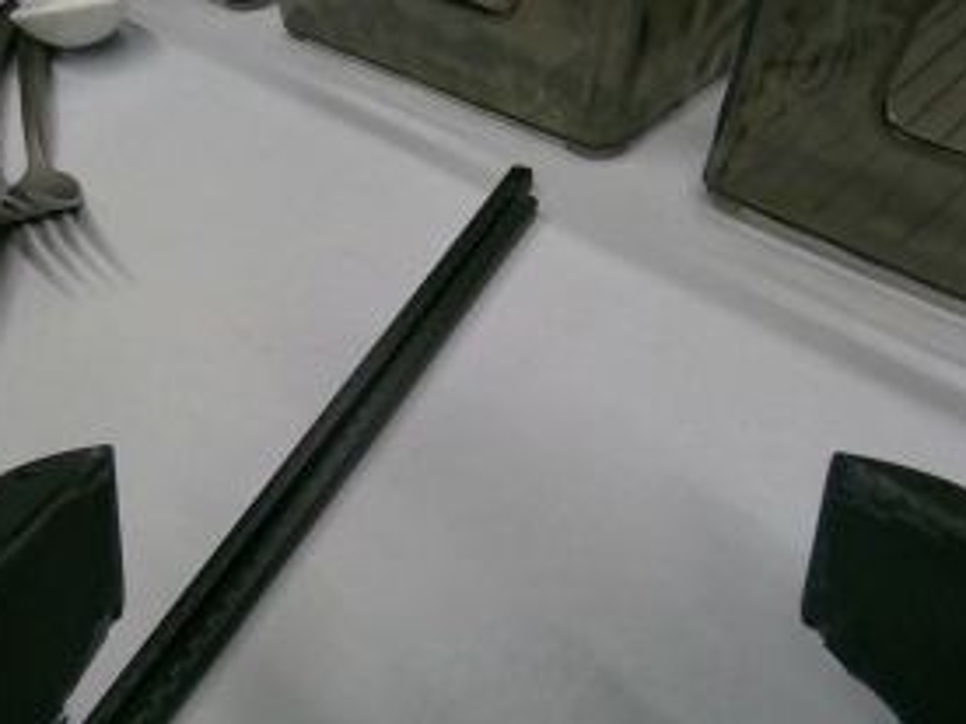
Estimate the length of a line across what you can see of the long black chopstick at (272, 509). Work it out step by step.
Actual size ≈ 1.2 cm
Edges: (256, 497), (303, 534)
Size in the image = √((303 - 256)² + (534 - 497)²) = 60 px
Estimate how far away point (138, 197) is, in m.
0.23
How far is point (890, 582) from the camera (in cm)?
7.9
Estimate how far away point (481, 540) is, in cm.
14.2
